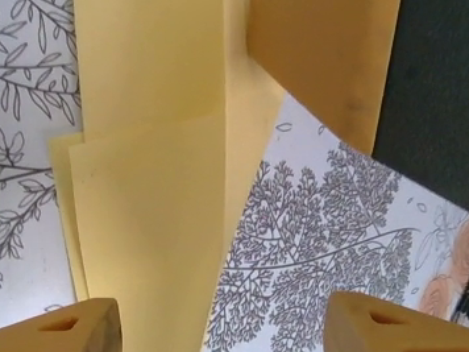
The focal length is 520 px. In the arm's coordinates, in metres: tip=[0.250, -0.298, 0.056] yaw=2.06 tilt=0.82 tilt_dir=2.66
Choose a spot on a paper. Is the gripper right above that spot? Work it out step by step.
Paper: pixel (148, 199)
Going straight down, the gripper lands at: (97, 266)
Error right in the image ≈ 0.015 m
Error up in the image ≈ 0.016 m
Image right, in the arm's axes = (cos(yaw), sin(yaw)) = (cos(2.06), sin(2.06)) = (-0.470, 0.883)
Image up, in the arm's axes = (-sin(yaw), cos(yaw)) = (-0.883, -0.470)
Move = error right × image right + error up × image up = 0.015 × (-0.470, 0.883) + 0.016 × (-0.883, -0.470) = (-0.021, 0.006) m
Target = tip + move = (0.250, -0.298) + (-0.021, 0.006) = (0.229, -0.292) m
Length of the move = √((-0.021)² + 0.006²) = 0.022 m
Lined up (within 0.02 m)? 0.022 ≥ 0.02, so no
